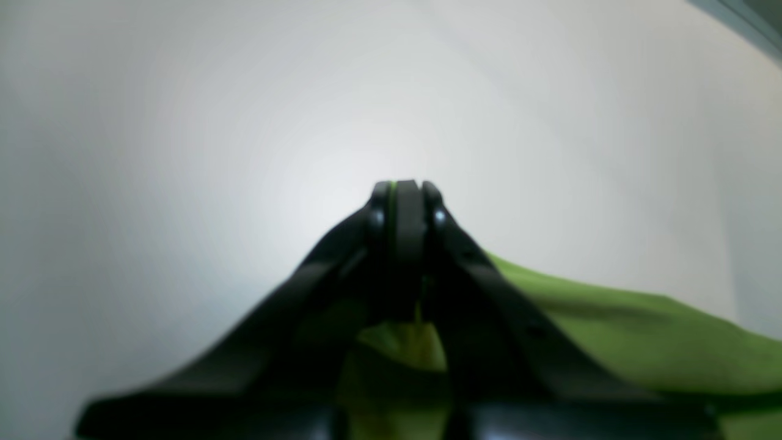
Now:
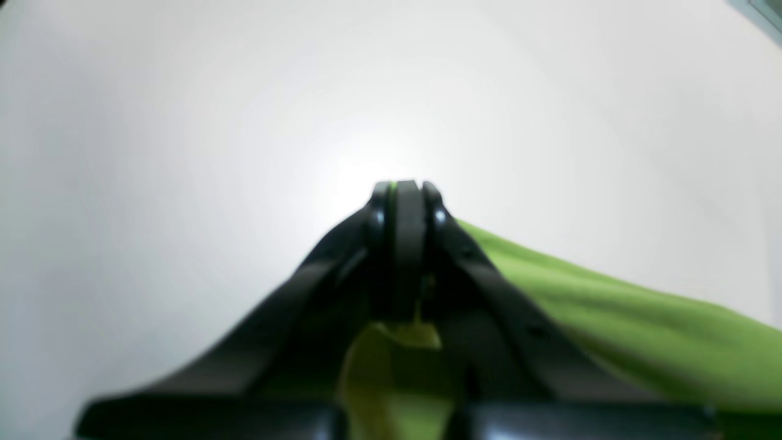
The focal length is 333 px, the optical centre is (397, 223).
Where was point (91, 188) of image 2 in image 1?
[16, 229]
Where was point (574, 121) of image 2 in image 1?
[534, 136]
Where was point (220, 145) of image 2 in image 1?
[160, 176]
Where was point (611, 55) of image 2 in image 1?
[571, 67]
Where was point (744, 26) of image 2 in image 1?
[703, 33]
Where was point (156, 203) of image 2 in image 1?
[87, 242]
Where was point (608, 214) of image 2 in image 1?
[569, 232]
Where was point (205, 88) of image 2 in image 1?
[145, 115]
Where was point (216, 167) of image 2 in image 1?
[155, 200]
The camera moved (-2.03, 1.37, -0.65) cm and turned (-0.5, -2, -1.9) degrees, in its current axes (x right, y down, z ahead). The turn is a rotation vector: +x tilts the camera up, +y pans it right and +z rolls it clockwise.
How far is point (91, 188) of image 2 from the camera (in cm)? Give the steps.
In image 1: (16, 229)
Lens distortion: too large to triangulate
Estimated depth ≈ 17.1 cm
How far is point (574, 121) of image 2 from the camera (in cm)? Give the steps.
In image 1: (534, 136)
Lens distortion: small
Without the rotation = (534, 136) rotated by (0.5, 2, 1.9) degrees = (551, 136)
Parallax in x = 551 − 574 = -23 px
Pixels from centre = 551 − 397 = 154 px
Depth = (focal length × move right − pixels from centre × move ahead) ÷ parallax = (333 × (-2.03) − 154 × (-0.65)) ÷ (-23) = (-675.99 − (-100.1)) ÷ (-23) = -575.89 ÷ (-23) = 25.0 cm
